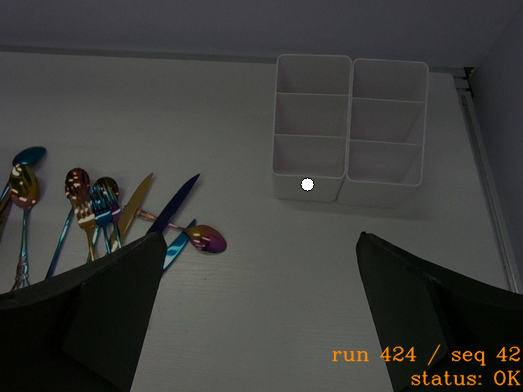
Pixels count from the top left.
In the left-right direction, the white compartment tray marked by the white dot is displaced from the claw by 6.3 cm right.
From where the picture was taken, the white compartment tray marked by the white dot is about 42.4 cm away.
